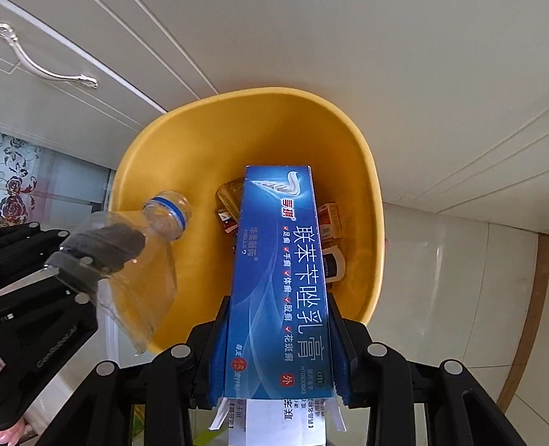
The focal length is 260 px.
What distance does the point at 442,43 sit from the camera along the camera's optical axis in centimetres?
9.3

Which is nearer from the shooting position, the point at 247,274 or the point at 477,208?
the point at 247,274

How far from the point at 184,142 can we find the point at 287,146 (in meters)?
0.104

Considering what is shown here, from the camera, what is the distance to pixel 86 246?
0.102 m

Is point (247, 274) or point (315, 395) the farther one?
point (247, 274)

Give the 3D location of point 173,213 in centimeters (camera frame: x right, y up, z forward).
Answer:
(-6.2, 0.6, 15.1)

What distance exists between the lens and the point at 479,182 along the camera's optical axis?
0.874ft

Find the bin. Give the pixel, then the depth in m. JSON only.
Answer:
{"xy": [179, 138], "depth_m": 0.227}

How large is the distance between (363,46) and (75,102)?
30.7 centimetres

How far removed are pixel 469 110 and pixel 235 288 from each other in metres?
0.199

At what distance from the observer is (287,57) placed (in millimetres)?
148

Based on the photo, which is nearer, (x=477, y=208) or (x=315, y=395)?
(x=315, y=395)

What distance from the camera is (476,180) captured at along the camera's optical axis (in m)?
0.264

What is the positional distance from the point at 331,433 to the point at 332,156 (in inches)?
30.36

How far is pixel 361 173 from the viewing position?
16.9 cm

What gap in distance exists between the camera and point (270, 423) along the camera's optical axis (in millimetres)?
71

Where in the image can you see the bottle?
(141, 279)

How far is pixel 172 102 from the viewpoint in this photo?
23.5 centimetres

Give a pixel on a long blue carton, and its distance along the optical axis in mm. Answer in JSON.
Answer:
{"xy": [281, 274], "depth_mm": 109}

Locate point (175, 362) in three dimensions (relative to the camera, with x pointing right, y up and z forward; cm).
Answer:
(-3.0, -4.2, 6.7)
